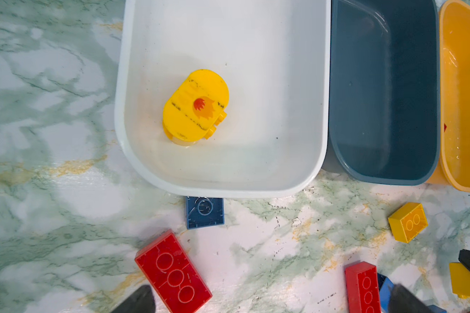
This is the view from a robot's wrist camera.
Is this statement false or true: the small blue lego seen at <203, 208> is not to the right of the yellow lego seen at <409, 223>? Answer in JSON.
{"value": "true"}

If I flick the yellow lego seen at <409, 223> sideways toward whichever left-or-right border of the image is farthest, does it go left or right? Answer in JSON.
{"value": "left"}

If a banner gradually covered the image from the bottom up, which of the red lego seen at <166, 265> or the small blue lego seen at <203, 208> would be hidden first? Answer in JSON.
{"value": "the red lego"}

